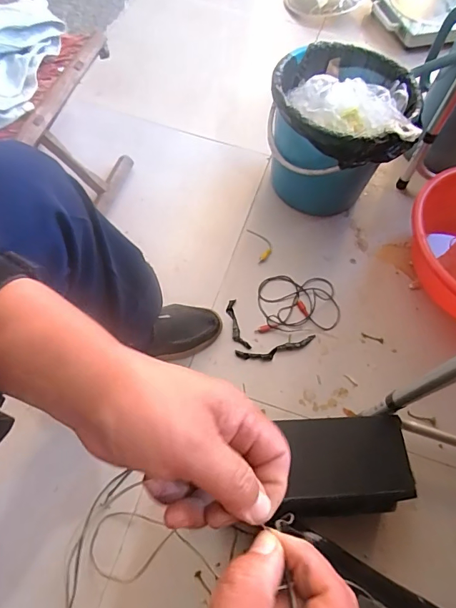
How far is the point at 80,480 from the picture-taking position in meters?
0.67

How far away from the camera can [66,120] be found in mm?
1025

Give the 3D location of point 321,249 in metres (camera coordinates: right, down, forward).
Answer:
(0.199, -0.115, 0.889)

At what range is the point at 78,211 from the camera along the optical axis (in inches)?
14.37

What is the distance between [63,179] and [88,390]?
21.3 cm

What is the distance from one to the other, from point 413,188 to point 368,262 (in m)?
0.23

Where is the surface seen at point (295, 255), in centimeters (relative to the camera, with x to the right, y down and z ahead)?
(14.2, -10.3, 87.9)

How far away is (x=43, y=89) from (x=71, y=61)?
7.0 centimetres

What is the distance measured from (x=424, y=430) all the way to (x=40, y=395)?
0.65 metres

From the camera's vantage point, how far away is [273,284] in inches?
33.52

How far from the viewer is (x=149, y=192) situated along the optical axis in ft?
3.13

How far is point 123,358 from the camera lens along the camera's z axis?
23.3 cm

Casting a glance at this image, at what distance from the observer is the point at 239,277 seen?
2.798 ft

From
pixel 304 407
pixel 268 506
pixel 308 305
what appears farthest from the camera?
pixel 308 305

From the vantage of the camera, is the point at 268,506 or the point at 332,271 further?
the point at 332,271

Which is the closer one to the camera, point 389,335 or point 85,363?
point 85,363

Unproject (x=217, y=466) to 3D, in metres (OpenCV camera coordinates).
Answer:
(-0.005, 0.080, 0.207)

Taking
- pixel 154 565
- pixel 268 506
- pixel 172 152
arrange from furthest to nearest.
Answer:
pixel 172 152
pixel 154 565
pixel 268 506

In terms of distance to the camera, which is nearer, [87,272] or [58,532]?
[87,272]

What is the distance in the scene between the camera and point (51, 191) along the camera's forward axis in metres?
0.33

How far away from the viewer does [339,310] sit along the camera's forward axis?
2.717 feet

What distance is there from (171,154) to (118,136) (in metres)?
0.14

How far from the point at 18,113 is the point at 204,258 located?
0.41 metres
